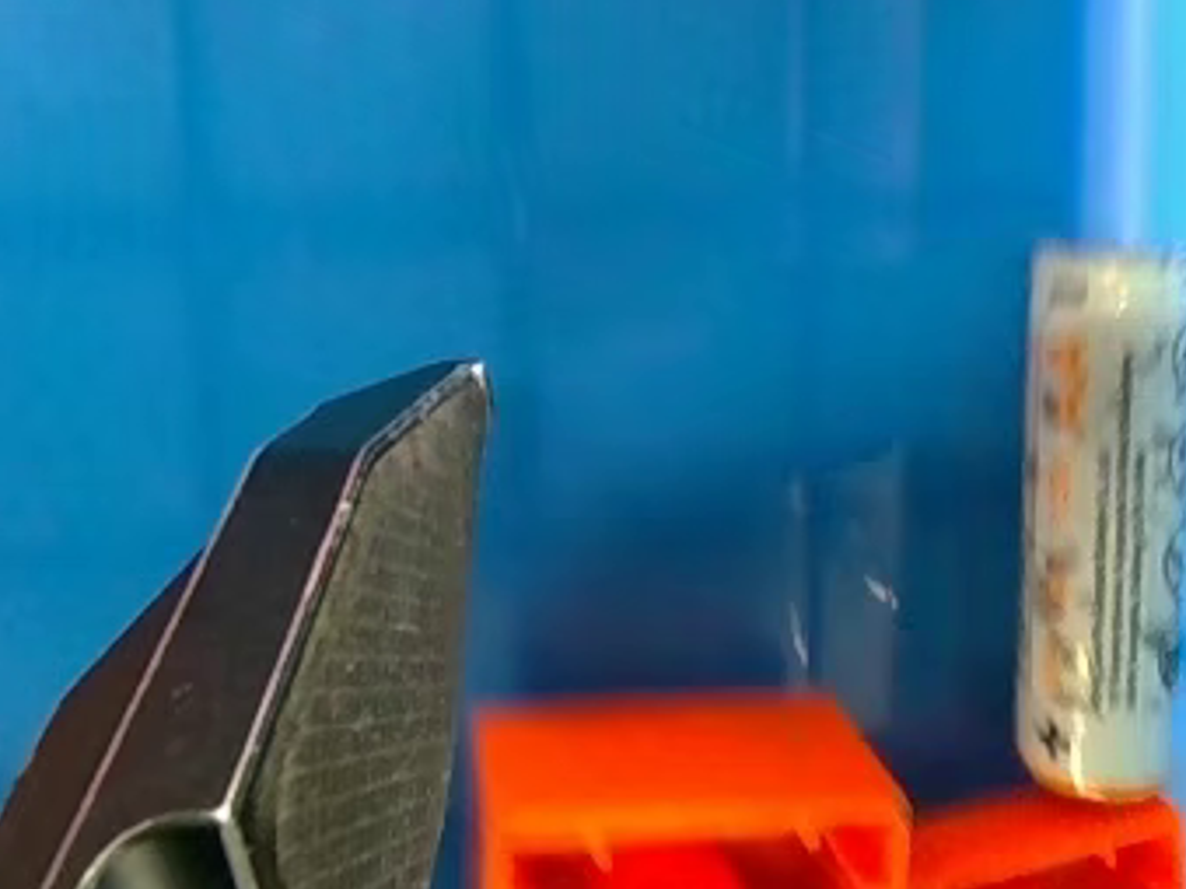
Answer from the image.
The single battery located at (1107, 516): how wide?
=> Approximately 14mm.
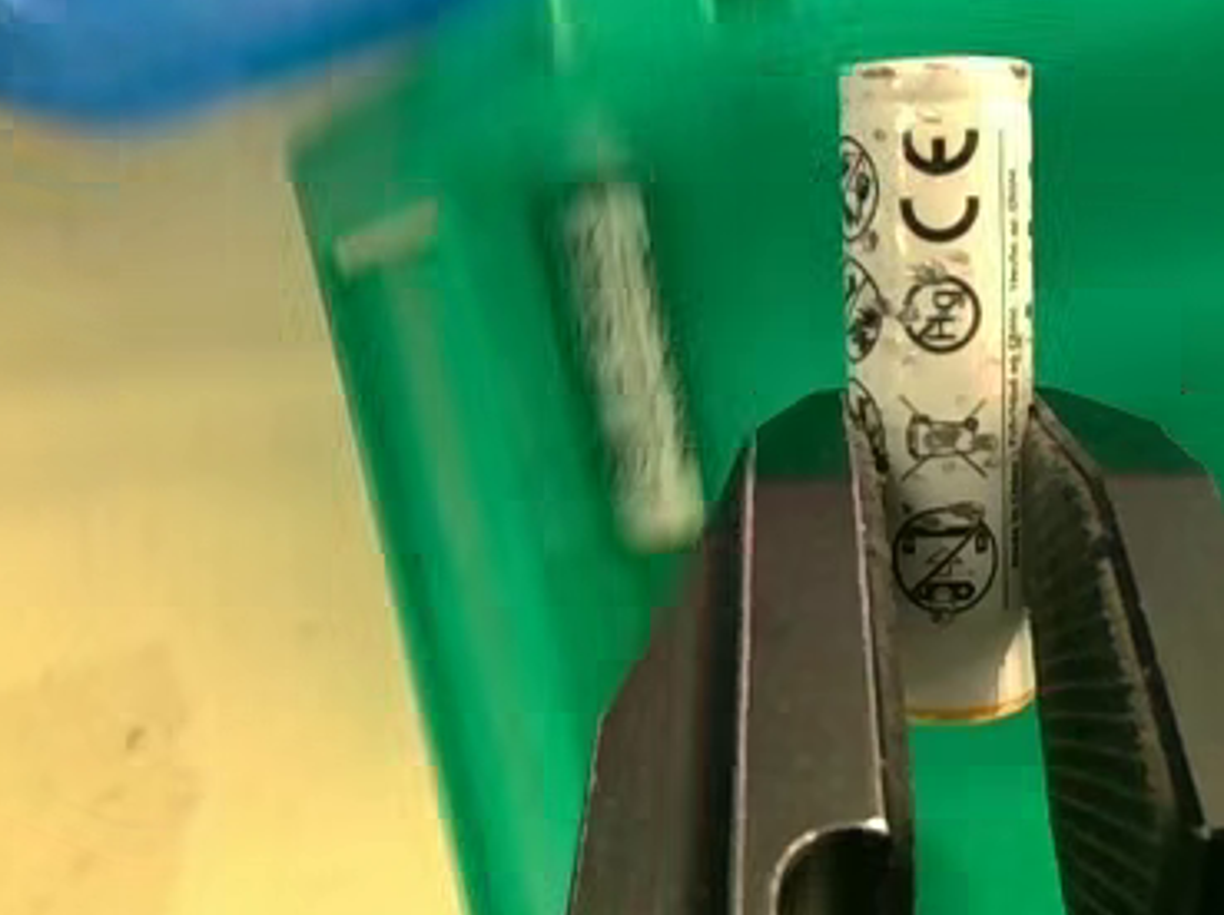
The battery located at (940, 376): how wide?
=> Approximately 13mm.
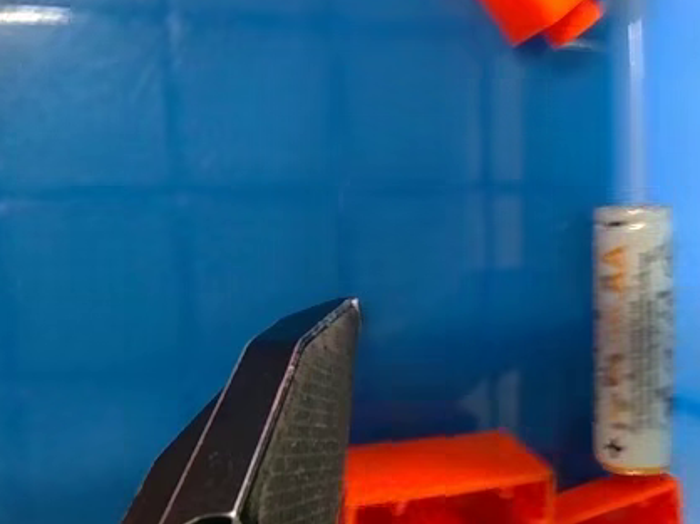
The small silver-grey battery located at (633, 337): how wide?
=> Approximately 14mm.
